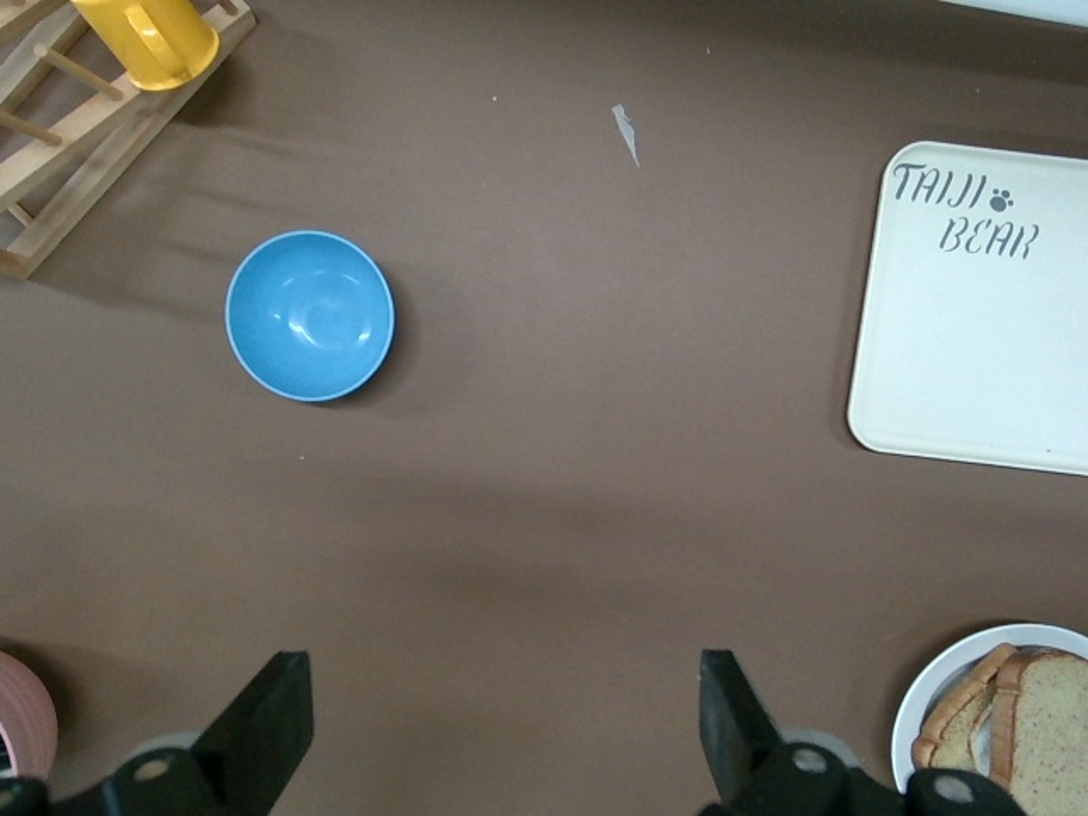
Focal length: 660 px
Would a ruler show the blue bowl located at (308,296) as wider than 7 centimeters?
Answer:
Yep.
